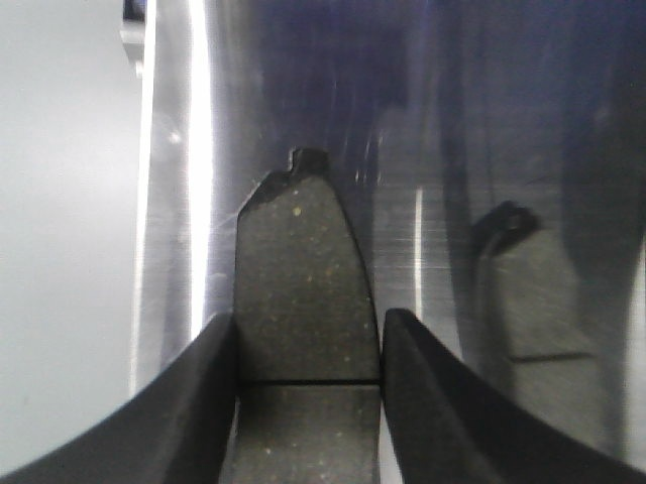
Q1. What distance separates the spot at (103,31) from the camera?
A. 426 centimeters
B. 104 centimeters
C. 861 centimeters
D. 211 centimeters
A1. B. 104 centimeters

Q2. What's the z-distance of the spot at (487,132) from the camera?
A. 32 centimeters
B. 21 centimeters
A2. B. 21 centimeters

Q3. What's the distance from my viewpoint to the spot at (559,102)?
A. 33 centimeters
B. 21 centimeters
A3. B. 21 centimeters

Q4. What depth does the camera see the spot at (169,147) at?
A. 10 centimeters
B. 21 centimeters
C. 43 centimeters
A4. B. 21 centimeters

